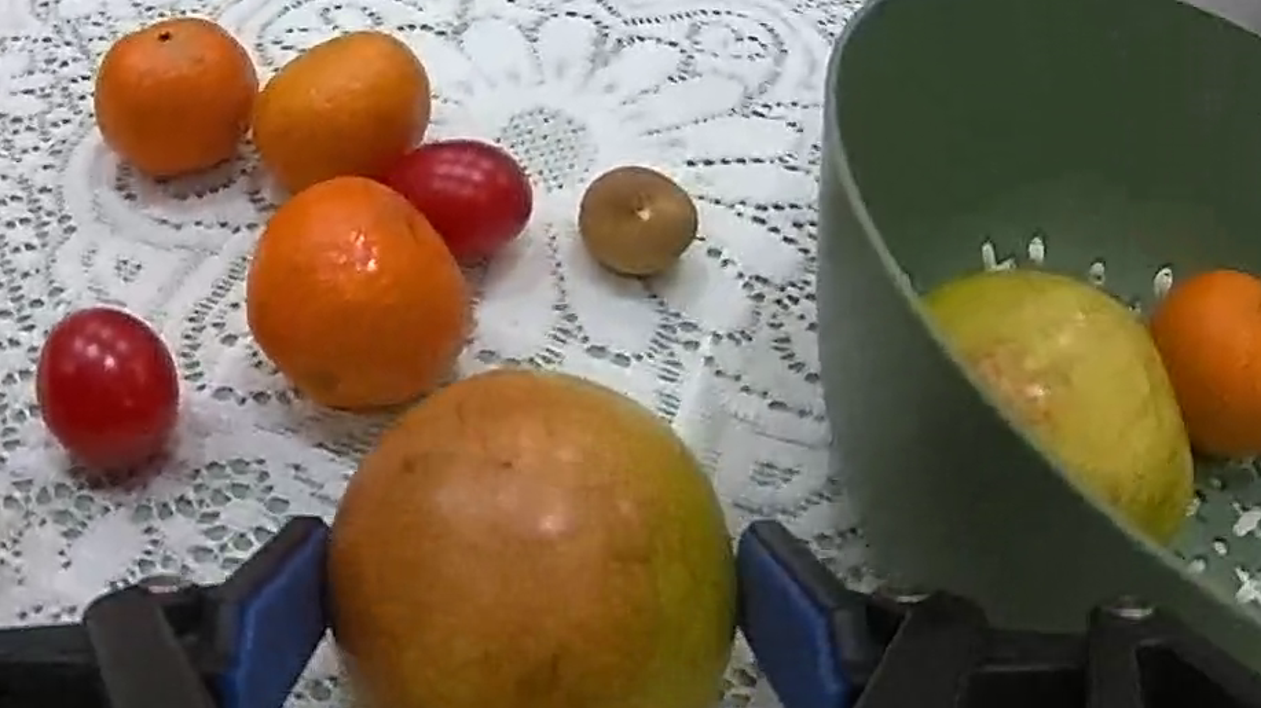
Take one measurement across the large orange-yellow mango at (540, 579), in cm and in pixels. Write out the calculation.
Real size ≈ 5.1 cm
Endpoints: (332, 583), (736, 576)
Size in pixels = √((736 - 332)² + (583 - 576)²) = 404 px
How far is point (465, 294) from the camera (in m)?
0.202
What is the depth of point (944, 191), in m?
0.241
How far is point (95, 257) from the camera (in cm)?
23.9
